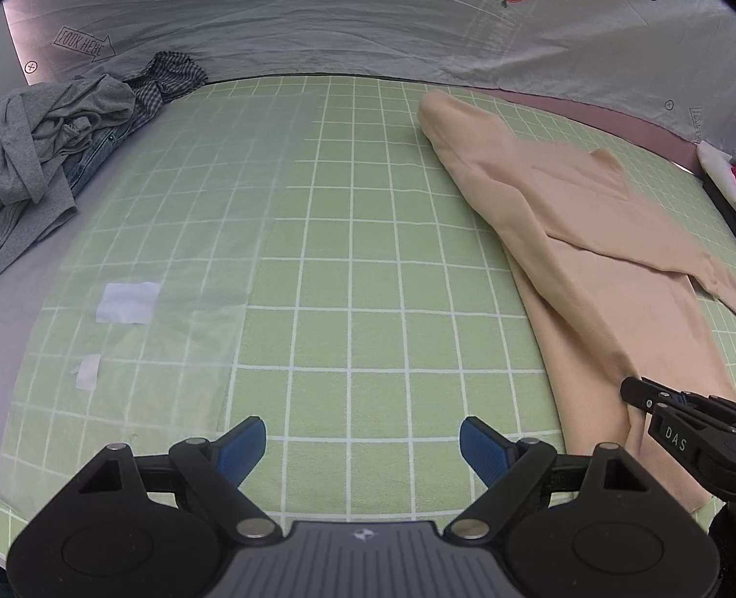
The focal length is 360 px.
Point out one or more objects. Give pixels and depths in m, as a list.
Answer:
- sweater [582, 236]: 0.322 m

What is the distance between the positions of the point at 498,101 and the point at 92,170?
0.617 m

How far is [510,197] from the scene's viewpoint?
0.950ft

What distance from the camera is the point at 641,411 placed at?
0.197 meters

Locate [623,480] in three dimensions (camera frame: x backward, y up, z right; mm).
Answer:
(-69, -46, 69)

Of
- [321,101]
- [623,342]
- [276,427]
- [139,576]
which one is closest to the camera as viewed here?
[139,576]

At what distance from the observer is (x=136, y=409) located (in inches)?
7.93

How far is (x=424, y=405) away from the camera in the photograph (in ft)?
0.735

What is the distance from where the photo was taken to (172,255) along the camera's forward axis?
0.914 feet

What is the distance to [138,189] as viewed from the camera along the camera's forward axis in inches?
13.00

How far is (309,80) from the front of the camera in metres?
0.504

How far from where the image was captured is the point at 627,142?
56.4 centimetres

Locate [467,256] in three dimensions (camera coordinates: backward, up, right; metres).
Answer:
(-0.303, 0.037, 0.085)

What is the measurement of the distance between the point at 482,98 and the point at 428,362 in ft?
1.629

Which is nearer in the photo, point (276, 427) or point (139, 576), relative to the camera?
point (139, 576)

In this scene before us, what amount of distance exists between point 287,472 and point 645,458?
10.11 inches

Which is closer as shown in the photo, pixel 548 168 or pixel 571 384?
pixel 571 384

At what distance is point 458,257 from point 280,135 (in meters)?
0.259
